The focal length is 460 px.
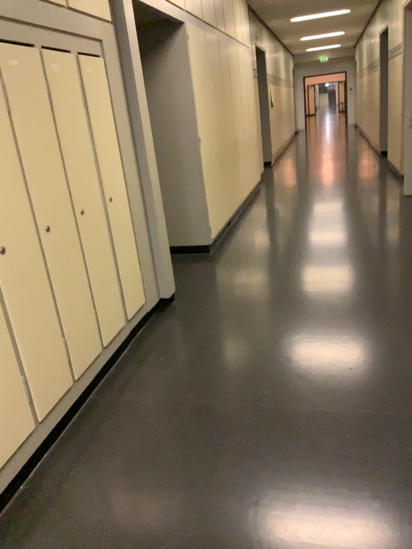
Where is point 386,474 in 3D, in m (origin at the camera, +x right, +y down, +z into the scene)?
(0.69, 0.79, 1.76)

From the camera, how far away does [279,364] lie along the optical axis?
2.58m

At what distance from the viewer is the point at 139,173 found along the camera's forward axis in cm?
310

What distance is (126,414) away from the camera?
2299mm

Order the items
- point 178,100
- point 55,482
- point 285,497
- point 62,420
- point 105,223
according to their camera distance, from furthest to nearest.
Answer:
point 178,100, point 105,223, point 62,420, point 55,482, point 285,497

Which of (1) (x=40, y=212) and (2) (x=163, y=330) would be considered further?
(2) (x=163, y=330)

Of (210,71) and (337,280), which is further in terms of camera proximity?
(210,71)

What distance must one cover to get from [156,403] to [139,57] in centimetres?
327

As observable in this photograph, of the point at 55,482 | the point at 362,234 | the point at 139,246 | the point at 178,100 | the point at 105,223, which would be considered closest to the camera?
the point at 55,482

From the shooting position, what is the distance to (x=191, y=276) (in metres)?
4.11

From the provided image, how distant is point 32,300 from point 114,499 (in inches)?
34.6

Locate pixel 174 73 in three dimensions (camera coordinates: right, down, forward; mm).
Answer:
(-287, -1802, 4227)

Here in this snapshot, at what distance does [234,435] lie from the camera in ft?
6.77

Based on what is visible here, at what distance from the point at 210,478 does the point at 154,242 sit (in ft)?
6.14

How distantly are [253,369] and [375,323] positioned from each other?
870mm

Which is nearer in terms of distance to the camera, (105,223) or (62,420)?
(62,420)

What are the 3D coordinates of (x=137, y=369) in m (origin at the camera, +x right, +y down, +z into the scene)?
(-0.40, 0.59, 2.71)

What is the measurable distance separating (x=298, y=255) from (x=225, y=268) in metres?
0.70

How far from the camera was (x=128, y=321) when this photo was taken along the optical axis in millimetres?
2965

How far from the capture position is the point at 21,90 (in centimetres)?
196

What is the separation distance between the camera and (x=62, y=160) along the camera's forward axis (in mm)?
2232

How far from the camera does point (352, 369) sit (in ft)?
8.00

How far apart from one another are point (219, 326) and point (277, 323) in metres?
0.39
